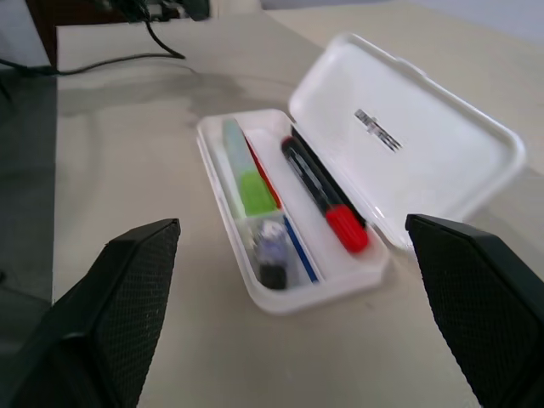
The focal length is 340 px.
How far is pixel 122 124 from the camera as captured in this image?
35.6 cm

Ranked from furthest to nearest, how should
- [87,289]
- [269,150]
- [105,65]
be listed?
[105,65] → [269,150] → [87,289]

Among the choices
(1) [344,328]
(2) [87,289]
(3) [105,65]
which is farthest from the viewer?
(3) [105,65]

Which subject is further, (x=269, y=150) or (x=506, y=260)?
(x=269, y=150)

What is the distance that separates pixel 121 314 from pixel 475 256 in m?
0.071

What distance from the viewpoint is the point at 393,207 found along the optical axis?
0.248 meters

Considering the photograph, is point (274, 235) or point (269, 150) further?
point (269, 150)

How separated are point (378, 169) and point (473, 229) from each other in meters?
0.190

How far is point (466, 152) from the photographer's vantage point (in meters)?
0.213

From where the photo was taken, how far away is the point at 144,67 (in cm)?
46.1

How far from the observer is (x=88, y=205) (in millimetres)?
261

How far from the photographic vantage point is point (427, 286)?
0.294ft

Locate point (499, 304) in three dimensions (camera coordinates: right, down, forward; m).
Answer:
(0.044, 0.019, 0.062)

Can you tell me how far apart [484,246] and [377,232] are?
183mm

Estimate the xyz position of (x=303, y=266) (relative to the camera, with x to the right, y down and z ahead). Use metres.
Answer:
(0.025, 0.042, 0.226)

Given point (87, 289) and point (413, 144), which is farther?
point (413, 144)

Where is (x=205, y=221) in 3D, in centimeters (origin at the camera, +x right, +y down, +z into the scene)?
(-4.7, 1.4, 25.7)

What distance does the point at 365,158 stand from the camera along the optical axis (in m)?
0.271

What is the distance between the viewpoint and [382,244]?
0.239 meters

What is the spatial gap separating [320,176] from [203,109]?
0.184m

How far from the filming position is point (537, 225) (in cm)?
26.3

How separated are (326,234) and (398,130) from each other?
0.095 meters

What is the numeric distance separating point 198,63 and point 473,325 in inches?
19.33
